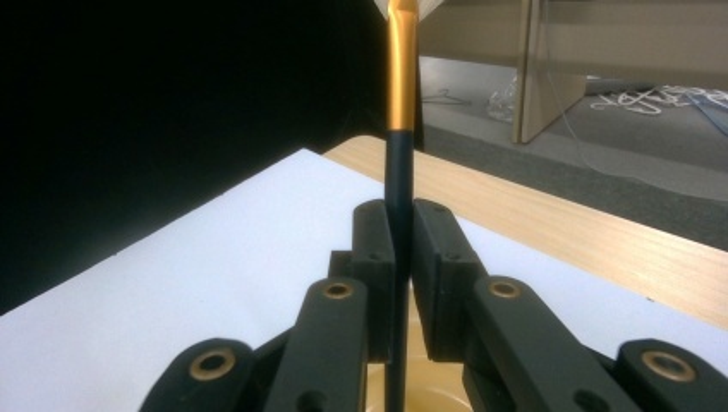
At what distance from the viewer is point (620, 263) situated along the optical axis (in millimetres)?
296

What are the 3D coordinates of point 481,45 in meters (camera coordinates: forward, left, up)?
(1.610, -0.513, 0.694)

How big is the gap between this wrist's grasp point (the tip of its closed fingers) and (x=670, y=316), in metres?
0.230

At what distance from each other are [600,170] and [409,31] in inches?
66.43

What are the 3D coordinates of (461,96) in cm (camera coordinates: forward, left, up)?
(223.9, -58.7, 65.3)

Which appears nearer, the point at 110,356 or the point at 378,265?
the point at 378,265

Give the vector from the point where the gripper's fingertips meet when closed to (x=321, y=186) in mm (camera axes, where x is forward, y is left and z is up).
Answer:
(305, 55, 28)

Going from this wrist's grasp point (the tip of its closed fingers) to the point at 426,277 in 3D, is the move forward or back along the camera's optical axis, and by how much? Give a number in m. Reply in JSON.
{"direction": "back", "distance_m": 0.032}

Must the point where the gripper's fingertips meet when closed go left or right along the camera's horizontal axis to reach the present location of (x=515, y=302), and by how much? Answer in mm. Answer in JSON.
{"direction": "right", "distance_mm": 17}

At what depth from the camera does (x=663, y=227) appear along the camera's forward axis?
48.20 inches

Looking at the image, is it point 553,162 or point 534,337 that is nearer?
point 534,337

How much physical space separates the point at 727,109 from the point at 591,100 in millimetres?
541

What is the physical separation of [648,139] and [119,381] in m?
1.988

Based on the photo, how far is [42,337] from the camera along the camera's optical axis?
0.305 m

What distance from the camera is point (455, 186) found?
0.414 metres

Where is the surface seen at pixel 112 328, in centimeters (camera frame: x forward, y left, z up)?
(30.0, 20.3, -10.0)

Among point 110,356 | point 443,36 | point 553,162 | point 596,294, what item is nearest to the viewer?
point 596,294

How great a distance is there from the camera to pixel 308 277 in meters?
0.312

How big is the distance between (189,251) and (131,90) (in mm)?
401

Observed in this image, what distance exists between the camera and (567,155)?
5.271ft

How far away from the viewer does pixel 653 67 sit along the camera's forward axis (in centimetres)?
126.2

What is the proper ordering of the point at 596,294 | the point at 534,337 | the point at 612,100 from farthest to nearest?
the point at 612,100, the point at 596,294, the point at 534,337

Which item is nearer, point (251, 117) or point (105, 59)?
point (105, 59)

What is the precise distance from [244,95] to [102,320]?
0.573 metres

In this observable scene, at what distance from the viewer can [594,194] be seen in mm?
1394

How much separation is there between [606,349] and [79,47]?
721mm

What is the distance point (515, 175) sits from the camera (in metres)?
1.558
